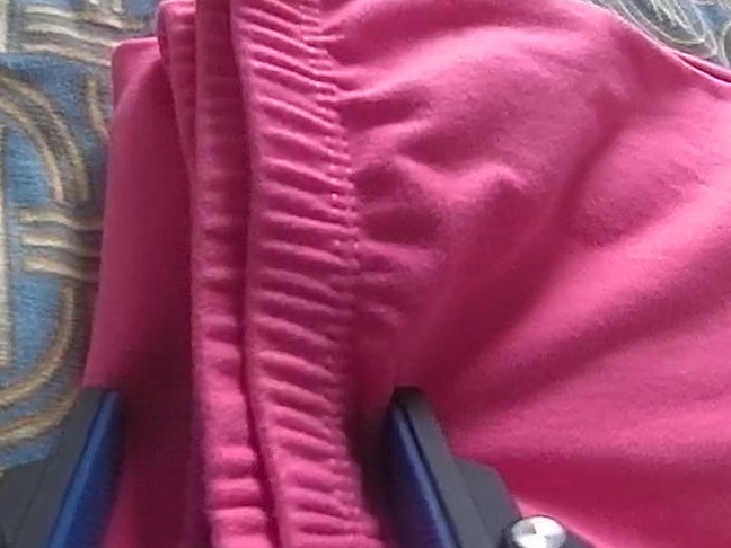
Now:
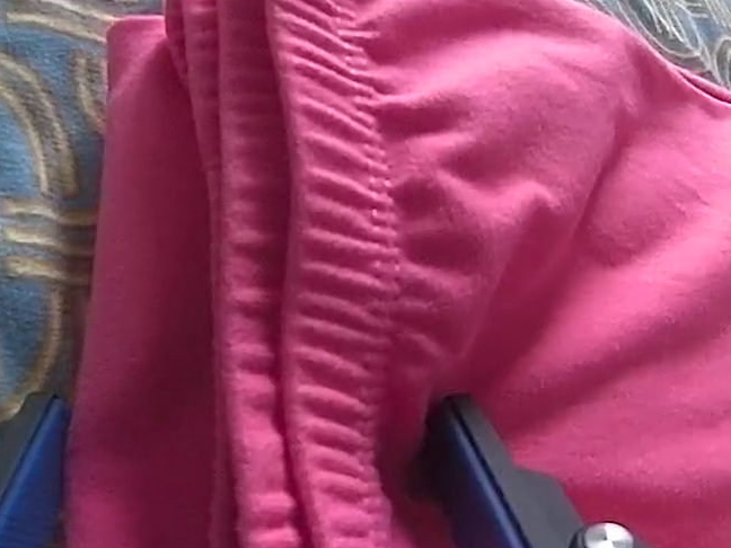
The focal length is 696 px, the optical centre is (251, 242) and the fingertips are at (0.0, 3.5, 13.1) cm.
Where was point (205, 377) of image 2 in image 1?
[186, 349]
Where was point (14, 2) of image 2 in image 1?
[28, 35]
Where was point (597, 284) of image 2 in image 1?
[581, 264]
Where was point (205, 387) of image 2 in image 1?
[186, 358]
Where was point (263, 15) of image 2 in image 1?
[230, 27]
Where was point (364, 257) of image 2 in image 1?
[323, 236]
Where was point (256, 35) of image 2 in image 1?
[225, 45]
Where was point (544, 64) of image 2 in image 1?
[513, 54]
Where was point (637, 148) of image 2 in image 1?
[630, 132]
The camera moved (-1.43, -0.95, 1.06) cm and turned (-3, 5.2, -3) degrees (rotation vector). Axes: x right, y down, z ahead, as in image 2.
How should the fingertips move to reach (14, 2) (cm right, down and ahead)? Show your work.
Match in image 1: (28, 35)
Lens distortion: large, but it has little effect on this depth
With the camera's turn undone = (28, 35) rotated by (3, -5.2, 3) degrees = (-36, -27)
Disparity in x = -36 - 14 = -50 px
Pixels from centre = -36 - 251 = -287 px
Depth = (focal length * move right - pixels from centre * move ahead) / disparity = (696 * (-1.43) - (-287) * 1.06) / (-50) = (-995.28 - (-304.22)) / (-50) = -691.06 / (-50) = 13.8 cm
Right of the camera: about -5.1 cm
Down from the camera: about -5.2 cm
Offset = (right, down, depth) - fingertips = (-5.1, -5.2, 13.8) - (0.0, 3.5, 13.1) = (-5.1, -8.7, 0.7) cm
If I closed now, would that point be between the fingertips? no
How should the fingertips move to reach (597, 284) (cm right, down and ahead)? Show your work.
Match in image 1: (581, 264)
Lens distortion: large, but it has little effect on this depth
With the camera's turn undone = (581, 264) rotated by (3, -5.2, 3) degrees = (506, 242)
Disparity in x = 506 - 597 = -91 px
Pixels from centre = 506 - 251 = 255 px
Depth = (focal length * move right - pixels from centre * move ahead) / disparity = (696 * (-1.43) - 255 * 1.06) / (-91) = (-995.28 - 270.3) / (-91) = -1265.58 / (-91) = 13.9 cm
Right of the camera: about 7.6 cm
Down from the camera: about 0.9 cm
Offset = (right, down, depth) - fingertips = (7.6, 0.9, 13.9) - (0.0, 3.5, 13.1) = (7.6, -2.6, 0.8) cm
If I closed now, would that point be between the fingertips? no
